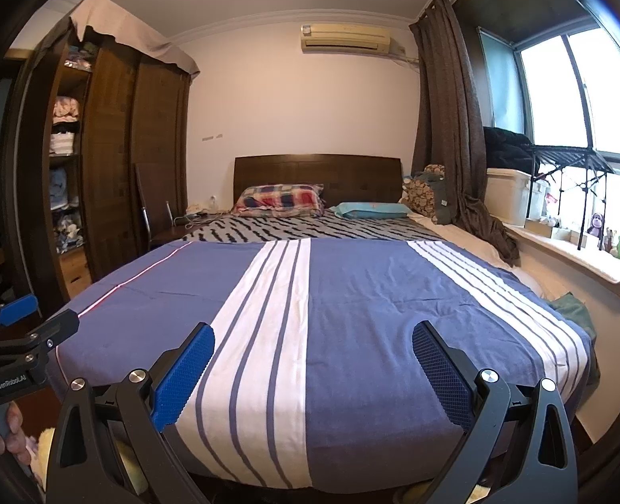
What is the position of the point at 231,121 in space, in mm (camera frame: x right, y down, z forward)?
(-741, -1232, 2004)

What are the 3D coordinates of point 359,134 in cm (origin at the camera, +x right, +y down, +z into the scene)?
(43.7, -105.0, 199.5)

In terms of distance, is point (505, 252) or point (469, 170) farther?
point (469, 170)

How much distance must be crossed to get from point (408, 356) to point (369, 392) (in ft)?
0.340

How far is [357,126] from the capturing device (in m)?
1.974

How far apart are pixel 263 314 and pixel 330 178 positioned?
1744 mm

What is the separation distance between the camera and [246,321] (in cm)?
48.2

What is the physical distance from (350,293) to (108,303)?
65.8cm

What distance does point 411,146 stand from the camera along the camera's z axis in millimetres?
1986

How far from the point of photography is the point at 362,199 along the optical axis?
2.071 meters

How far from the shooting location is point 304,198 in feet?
5.691

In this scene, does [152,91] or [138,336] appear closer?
[138,336]

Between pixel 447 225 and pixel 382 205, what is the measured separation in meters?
0.508

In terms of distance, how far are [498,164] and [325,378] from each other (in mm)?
1552

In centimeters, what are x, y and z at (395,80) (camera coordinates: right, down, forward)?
(80.2, -162.4, 179.8)

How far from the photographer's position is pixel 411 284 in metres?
0.654

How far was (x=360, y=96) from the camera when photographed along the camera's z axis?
1.888 m

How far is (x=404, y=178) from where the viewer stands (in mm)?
2052

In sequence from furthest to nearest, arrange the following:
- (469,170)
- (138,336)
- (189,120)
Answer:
(189,120), (469,170), (138,336)

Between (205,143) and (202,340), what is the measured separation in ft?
8.048

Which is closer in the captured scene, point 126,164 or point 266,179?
point 126,164

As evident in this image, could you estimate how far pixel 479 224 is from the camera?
1.176 meters

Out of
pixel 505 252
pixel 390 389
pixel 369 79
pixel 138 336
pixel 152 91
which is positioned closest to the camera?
pixel 390 389
